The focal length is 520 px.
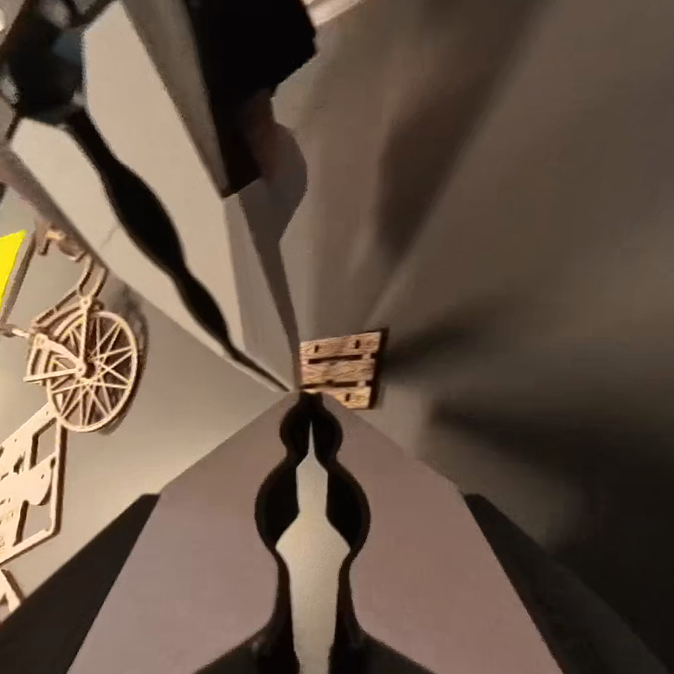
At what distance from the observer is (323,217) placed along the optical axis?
218mm

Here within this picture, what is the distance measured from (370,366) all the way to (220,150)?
75 mm

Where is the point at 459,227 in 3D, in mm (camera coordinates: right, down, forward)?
(37, -30, 172)

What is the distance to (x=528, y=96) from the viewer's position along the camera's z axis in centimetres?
17.5

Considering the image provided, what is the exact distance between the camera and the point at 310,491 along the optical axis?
0.17 metres

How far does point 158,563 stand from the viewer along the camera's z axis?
0.245 feet

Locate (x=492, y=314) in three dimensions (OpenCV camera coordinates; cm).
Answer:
(4.3, -0.4, 15.2)

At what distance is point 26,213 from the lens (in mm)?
507

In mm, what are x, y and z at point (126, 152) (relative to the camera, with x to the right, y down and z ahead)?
(-52, -42, 139)

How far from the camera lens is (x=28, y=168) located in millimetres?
158

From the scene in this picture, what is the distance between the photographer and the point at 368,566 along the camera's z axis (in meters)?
0.08

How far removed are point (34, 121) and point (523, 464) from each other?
0.501 feet

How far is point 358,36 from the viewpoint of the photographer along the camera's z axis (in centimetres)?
24.7

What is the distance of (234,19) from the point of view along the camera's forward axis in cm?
13.4
